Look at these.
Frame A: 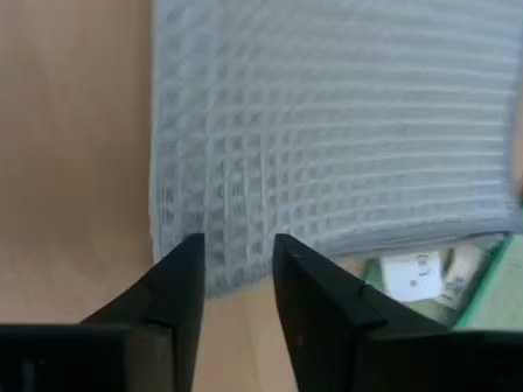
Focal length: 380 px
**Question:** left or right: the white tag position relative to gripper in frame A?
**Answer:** right

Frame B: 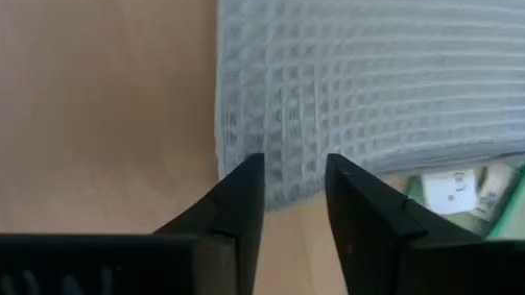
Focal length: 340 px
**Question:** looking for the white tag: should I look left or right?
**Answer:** right

